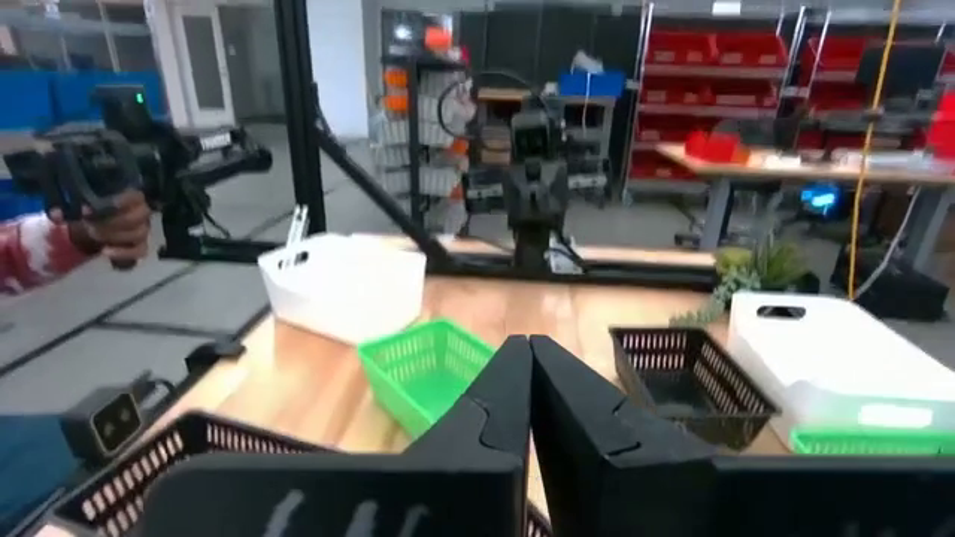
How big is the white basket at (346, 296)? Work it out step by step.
Physical span ≈ 19.7 cm
Edge pixels: (264, 281), (421, 296)
Apparent span = √((421 - 264)² + (296 - 281)²) = 158 px
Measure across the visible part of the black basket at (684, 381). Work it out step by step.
Physical span ≈ 15.7 cm
Edge pixels: (631, 328), (748, 445)
Apparent span = √((748 - 631)² + (445 - 328)²) = 165 px
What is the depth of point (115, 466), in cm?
32.8
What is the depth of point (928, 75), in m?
2.95
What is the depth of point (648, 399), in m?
0.43
